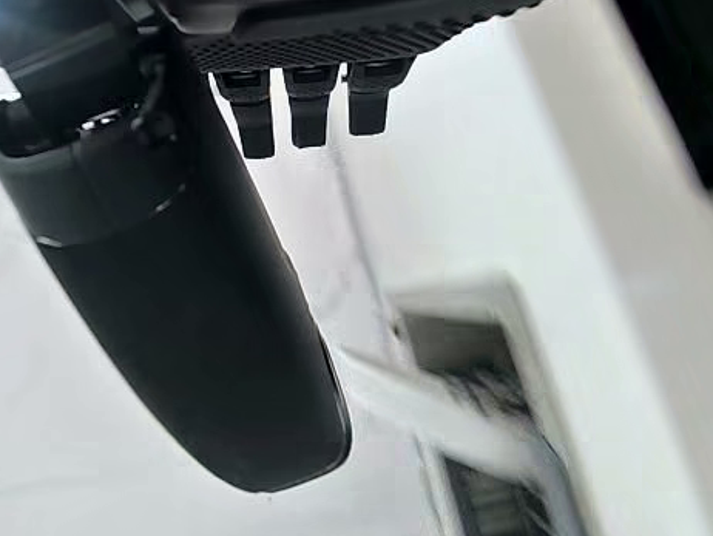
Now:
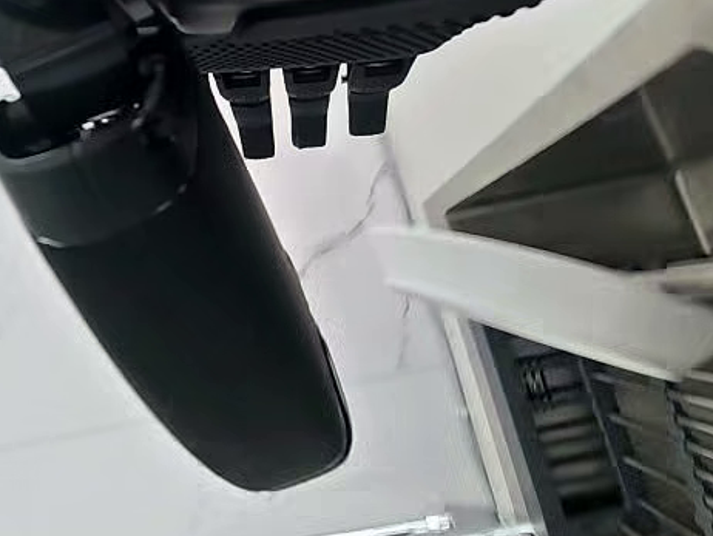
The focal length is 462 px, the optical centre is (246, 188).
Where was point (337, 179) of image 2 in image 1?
[313, 252]
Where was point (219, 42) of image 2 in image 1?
on the gripper
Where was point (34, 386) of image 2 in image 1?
[55, 432]
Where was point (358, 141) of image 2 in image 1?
[331, 219]
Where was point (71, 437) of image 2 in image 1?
[87, 476]
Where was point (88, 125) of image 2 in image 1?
on the gripper
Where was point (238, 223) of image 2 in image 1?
on the gripper
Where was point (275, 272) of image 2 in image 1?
on the gripper
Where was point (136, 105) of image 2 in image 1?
on the gripper
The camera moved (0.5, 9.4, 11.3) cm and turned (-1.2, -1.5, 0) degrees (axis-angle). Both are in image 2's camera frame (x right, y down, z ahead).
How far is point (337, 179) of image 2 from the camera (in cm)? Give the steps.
In image 1: (313, 252)
Lens distortion: small
Without the rotation = (313, 252) rotated by (1.2, 1.5, 0) degrees = (325, 242)
Shift in y = 242 − 179 = 63 px
Pixels from centre = 242 − 188 = 54 px
Depth = (focal length × move down − pixels from centre × move ahead) ÷ shift = (462 × 9.4 − 54 × 11.3) ÷ 63 = (4342.8 − 610.2) ÷ 63 = 3732.6 ÷ 63 = 59.2 cm
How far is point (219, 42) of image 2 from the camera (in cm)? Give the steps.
In image 1: it moves with the camera, so can't triangulate
Depth by eye ≈ 6.4 cm
